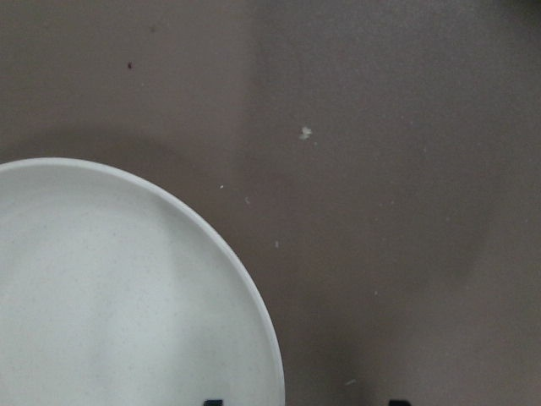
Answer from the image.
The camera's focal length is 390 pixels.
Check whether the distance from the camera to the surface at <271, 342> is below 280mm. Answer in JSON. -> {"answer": true}
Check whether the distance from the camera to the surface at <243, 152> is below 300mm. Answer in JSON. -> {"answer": true}
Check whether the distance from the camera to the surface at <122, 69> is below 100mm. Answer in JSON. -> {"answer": false}
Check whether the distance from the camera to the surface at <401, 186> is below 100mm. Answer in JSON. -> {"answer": false}
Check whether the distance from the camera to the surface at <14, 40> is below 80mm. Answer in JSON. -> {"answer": false}
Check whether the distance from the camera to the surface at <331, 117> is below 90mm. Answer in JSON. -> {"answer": false}
